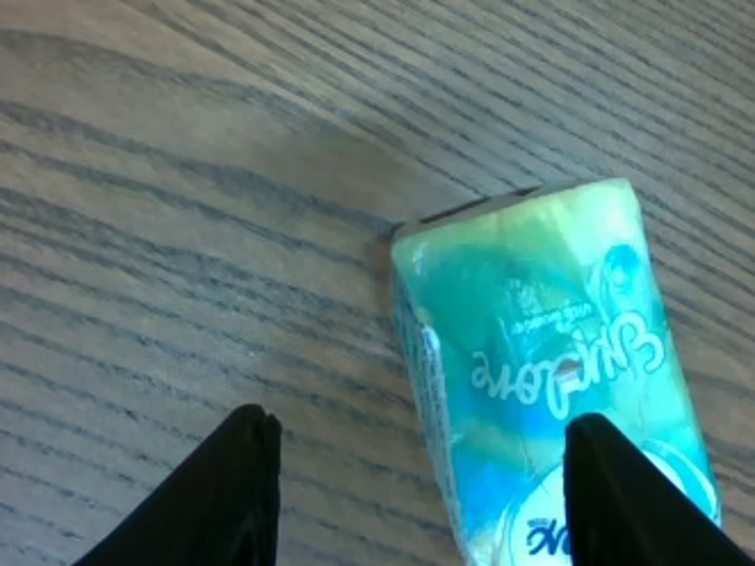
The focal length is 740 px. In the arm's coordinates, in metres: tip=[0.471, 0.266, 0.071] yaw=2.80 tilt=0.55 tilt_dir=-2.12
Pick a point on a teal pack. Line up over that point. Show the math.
Teal pack: at (530, 309)
Going straight down, the gripper lands at: (404, 373)
Offset right in the picture ≈ 0.022 m
Offset up in the picture ≈ 0.014 m
Picture right, in the arm's axes = (cos(yaw), sin(yaw)) = (cos(2.80), sin(2.80)) = (-0.942, 0.335)
Picture up, in the arm's axes = (-sin(yaw), cos(yaw)) = (-0.335, -0.942)
Move = offset right × picture right + offset up × picture up = 0.022 × (-0.942, 0.335) + 0.014 × (-0.335, -0.942) = (-0.025, -0.006) m
Target = tip + move = (0.471, 0.266) + (-0.025, -0.006) = (0.446, 0.260) m
Distance to move = √((-0.025)² + (-0.006)²) = 0.026 m
Lined up to begin with (within 0.02 m)? 0.026 ≥ 0.02, so no
